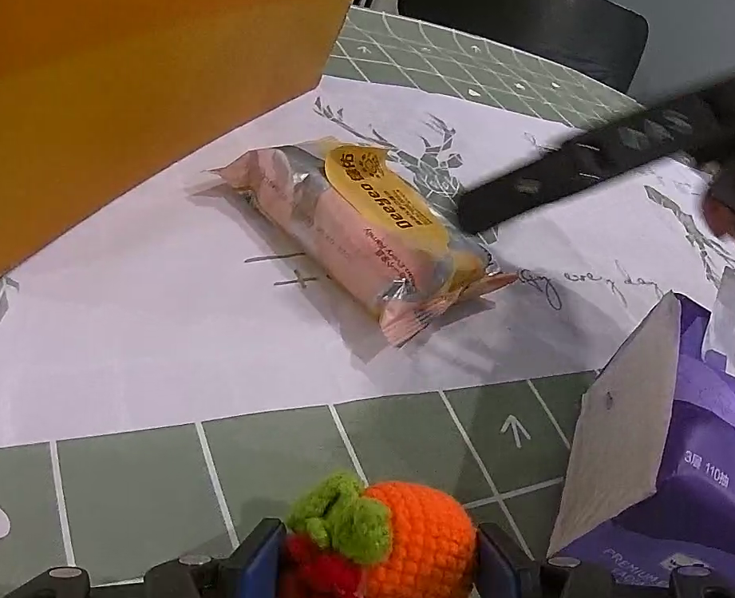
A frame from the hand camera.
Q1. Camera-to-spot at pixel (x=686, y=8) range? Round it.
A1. Looks like 95 centimeters.

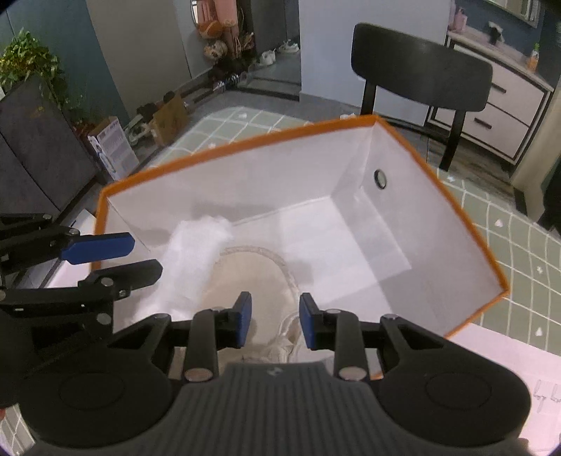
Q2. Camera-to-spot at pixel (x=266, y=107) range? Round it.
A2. Looks like 181 centimeters.

